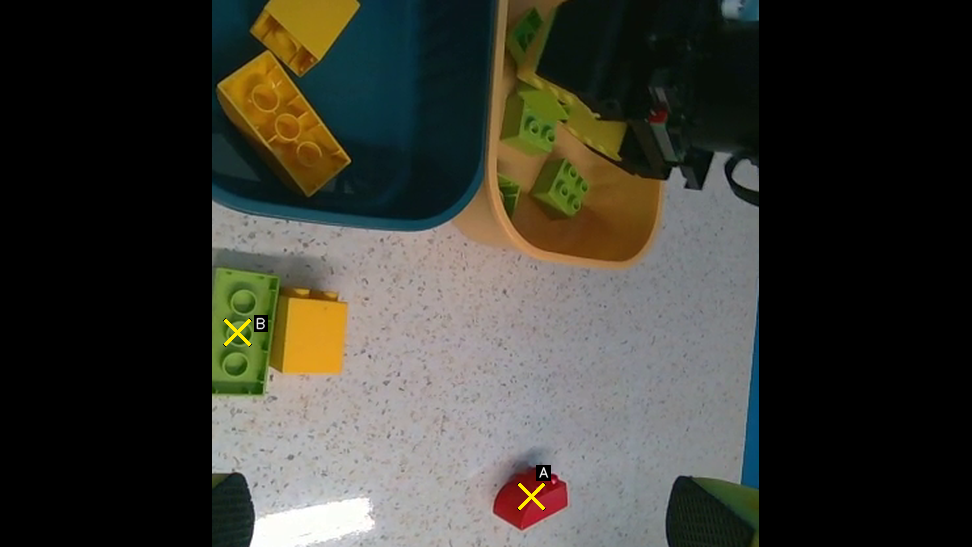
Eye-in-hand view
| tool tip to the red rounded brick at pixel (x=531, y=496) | 0.294 m. |
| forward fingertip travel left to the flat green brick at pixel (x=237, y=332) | 0.157 m. |
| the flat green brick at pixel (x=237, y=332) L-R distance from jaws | 0.113 m left. |
